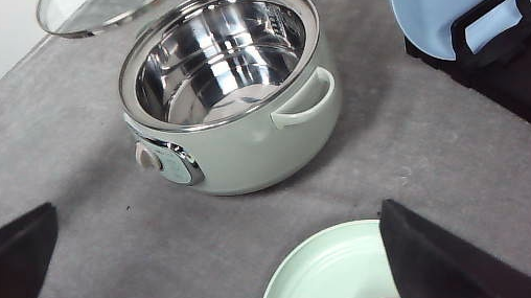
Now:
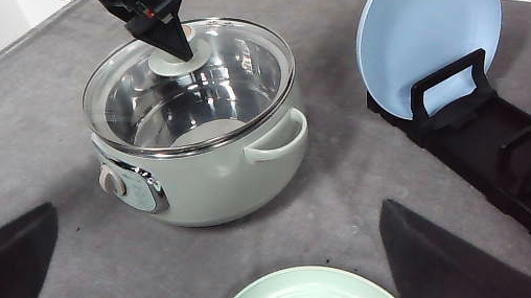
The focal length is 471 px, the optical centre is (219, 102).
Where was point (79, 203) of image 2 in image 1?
[126, 182]
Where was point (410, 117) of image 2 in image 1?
[453, 57]
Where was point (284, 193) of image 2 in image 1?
[327, 152]
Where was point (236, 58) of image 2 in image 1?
[258, 21]
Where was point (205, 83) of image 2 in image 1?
[231, 51]
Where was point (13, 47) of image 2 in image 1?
[46, 40]
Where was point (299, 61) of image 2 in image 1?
[330, 15]
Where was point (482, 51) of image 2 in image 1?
out of view
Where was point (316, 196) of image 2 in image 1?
[359, 151]
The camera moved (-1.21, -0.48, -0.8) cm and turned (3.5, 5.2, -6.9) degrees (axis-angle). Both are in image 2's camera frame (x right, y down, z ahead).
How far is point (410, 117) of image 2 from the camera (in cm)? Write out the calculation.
In image 1: (453, 57)
Lens distortion: small
Without the rotation = (453, 57) rotated by (-3.5, -5.2, 6.9) degrees = (403, 112)
Shift in x = 403 − 410 = -7 px, too small to triangulate
Estimated depth ≈ 55.9 cm
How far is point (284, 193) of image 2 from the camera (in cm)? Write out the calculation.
In image 1: (327, 152)
Lens distortion: small
Without the rotation = (327, 152) rotated by (-3.5, -5.2, 6.9) degrees = (275, 190)
Shift in x = 275 − 284 = -9 px, too small to triangulate
Estimated depth ≈ 55.3 cm
